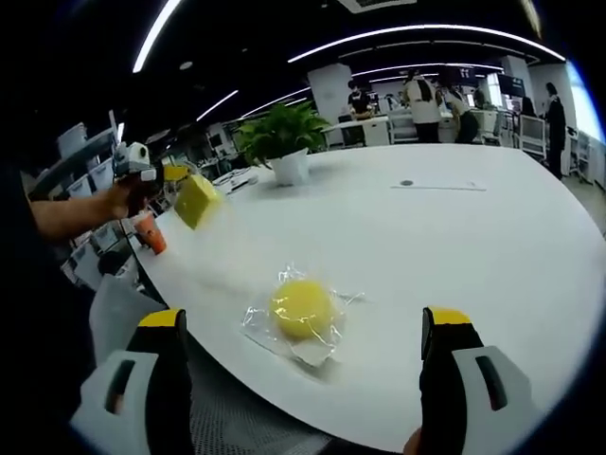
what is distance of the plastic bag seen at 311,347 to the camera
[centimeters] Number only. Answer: 20.7
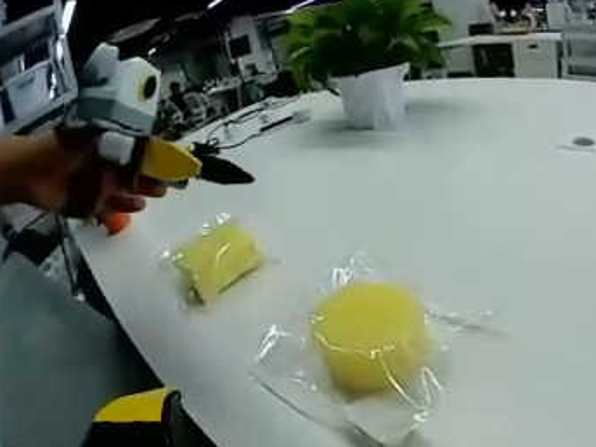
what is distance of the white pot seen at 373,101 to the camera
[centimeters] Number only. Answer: 73.6
